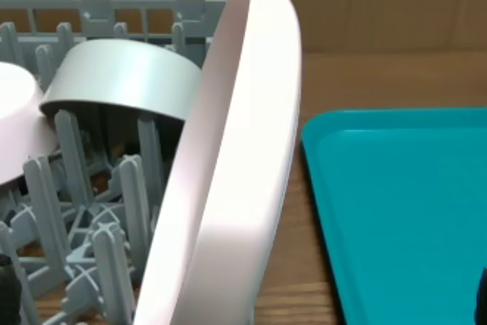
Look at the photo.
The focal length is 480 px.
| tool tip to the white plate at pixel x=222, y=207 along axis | 0.8 inches |
